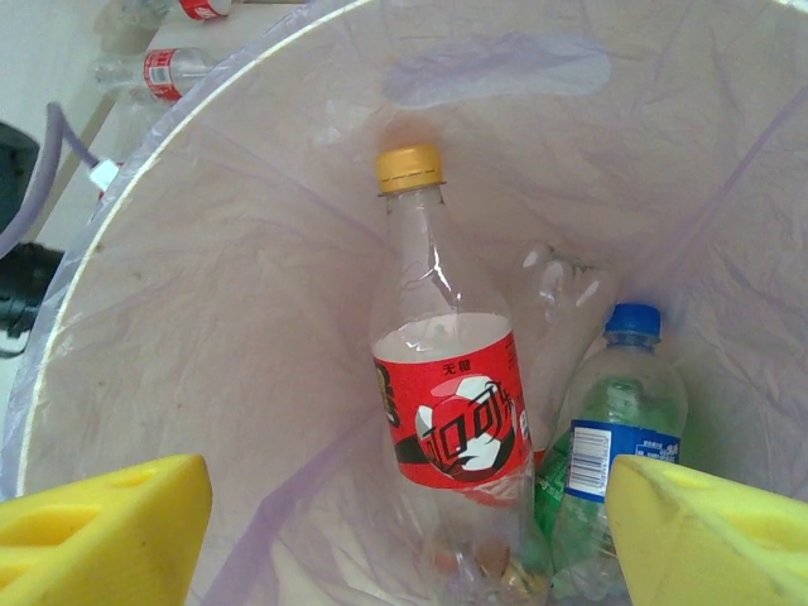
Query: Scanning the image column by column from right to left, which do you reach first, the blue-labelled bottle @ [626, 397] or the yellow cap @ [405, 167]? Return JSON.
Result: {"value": "the blue-labelled bottle"}
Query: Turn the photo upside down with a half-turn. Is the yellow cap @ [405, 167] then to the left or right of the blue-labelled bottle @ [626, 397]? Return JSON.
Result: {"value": "right"}
